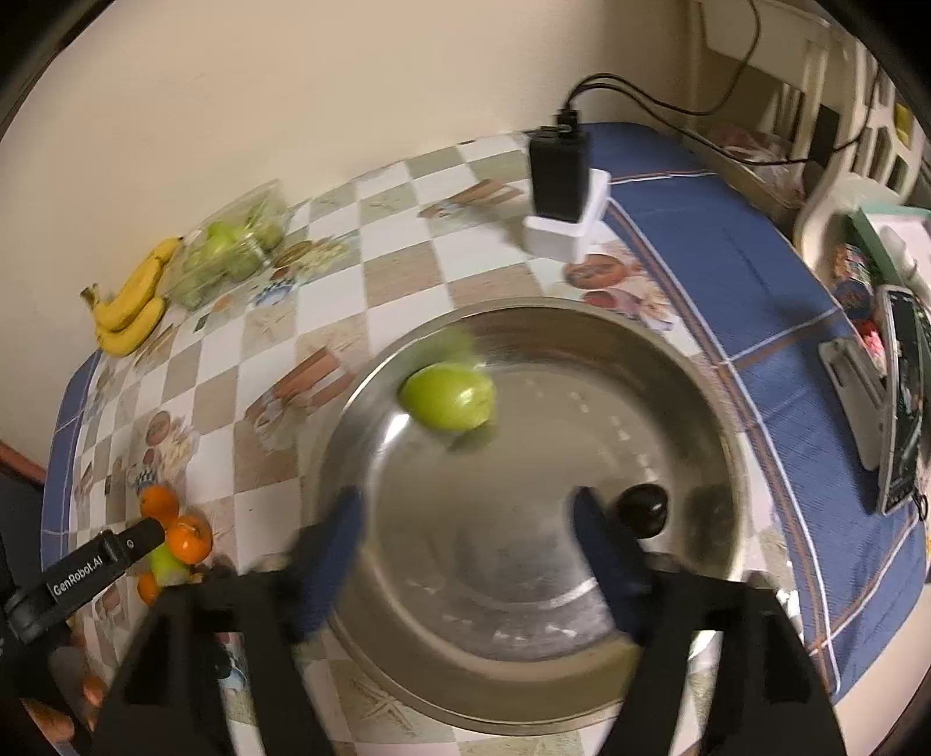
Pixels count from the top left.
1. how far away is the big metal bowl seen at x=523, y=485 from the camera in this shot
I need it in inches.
7.6
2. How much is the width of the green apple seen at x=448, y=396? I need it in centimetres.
5.7
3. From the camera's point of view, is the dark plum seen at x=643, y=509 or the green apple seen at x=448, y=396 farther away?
green apple
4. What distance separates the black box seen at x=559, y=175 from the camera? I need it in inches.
7.9
